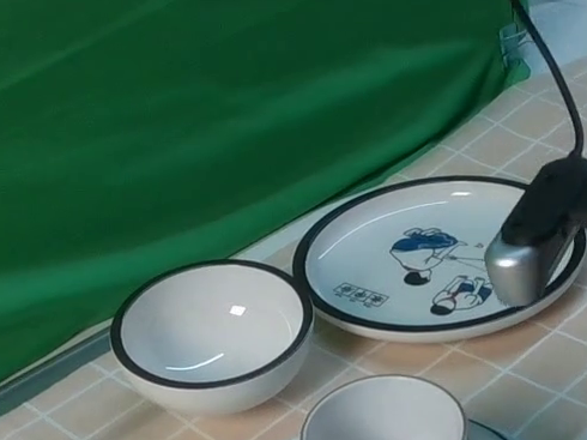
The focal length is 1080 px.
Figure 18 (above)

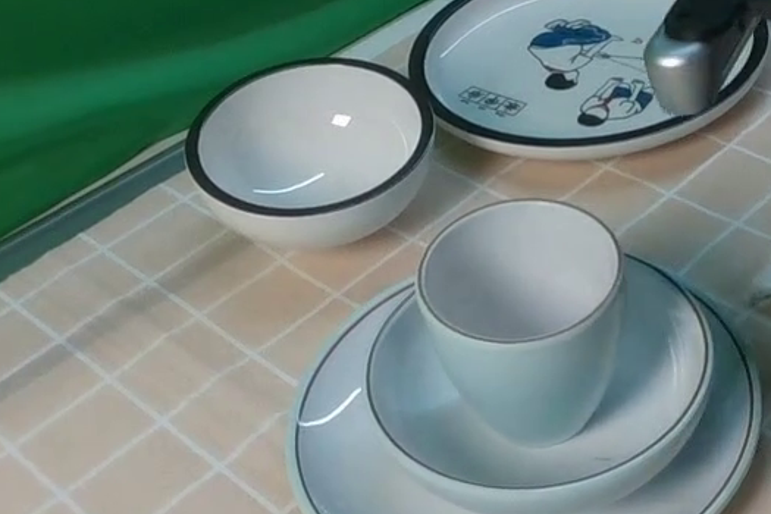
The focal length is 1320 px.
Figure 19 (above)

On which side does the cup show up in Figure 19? right
